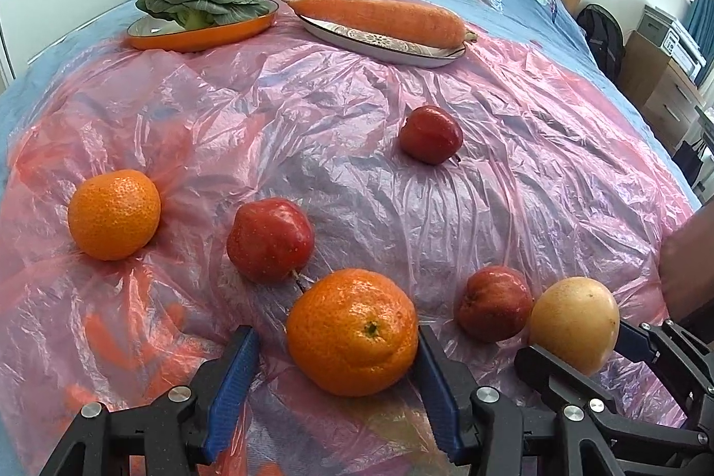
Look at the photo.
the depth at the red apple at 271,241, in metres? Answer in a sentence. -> The range from the camera to the red apple at 271,241 is 0.108 m.
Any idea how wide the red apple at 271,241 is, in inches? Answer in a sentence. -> The true width of the red apple at 271,241 is 1.3 in.
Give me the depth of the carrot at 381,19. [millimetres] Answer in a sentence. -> The camera is separated from the carrot at 381,19 by 246 mm.
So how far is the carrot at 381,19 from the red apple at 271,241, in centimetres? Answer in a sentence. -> The distance of the carrot at 381,19 from the red apple at 271,241 is about 27.1 cm.
